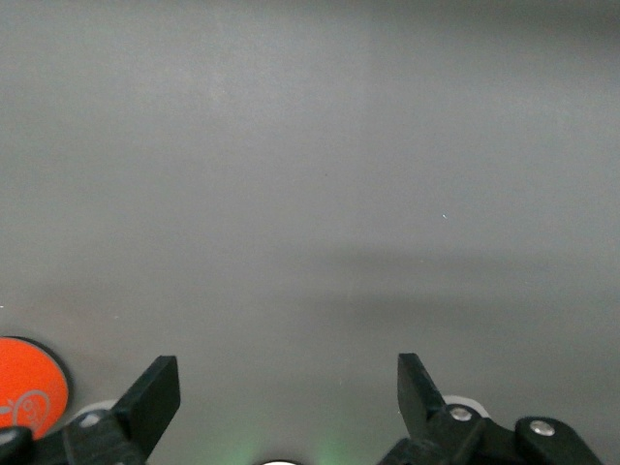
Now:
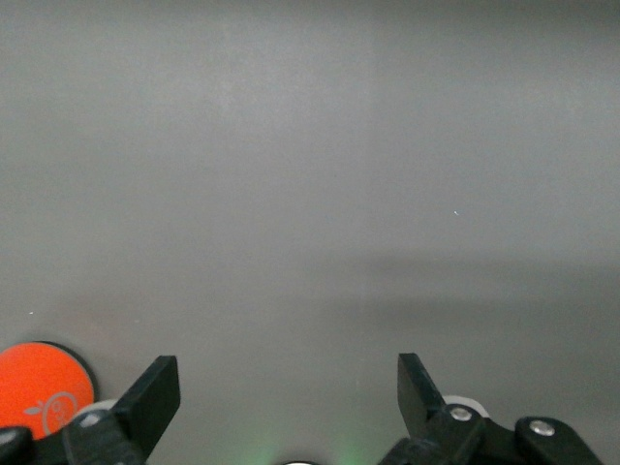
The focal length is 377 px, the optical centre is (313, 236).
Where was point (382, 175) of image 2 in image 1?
[373, 176]
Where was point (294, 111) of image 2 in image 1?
[286, 107]
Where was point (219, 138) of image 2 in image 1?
[208, 131]
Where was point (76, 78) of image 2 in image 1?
[56, 61]
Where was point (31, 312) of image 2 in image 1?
[2, 306]
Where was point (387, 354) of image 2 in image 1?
[373, 352]
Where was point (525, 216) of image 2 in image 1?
[512, 222]
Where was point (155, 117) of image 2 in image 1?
[141, 107]
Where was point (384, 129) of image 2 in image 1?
[377, 129]
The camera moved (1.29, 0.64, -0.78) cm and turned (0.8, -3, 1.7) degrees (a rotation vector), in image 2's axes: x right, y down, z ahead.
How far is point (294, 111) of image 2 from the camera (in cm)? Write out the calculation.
In image 1: (286, 107)
Lens distortion: small
Without the rotation = (286, 107) rotated by (-0.8, 3, -1.7) degrees = (302, 114)
Shift in x = 302 - 294 = 8 px, too small to triangulate
Depth by eye ≈ 54.9 cm
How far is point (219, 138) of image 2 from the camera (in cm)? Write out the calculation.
In image 1: (208, 131)
Lens distortion: small
Without the rotation = (208, 131) rotated by (-0.8, 3, -1.7) degrees = (226, 141)
Shift in x = 226 - 219 = 7 px, too small to triangulate
Depth by eye ≈ 56.2 cm
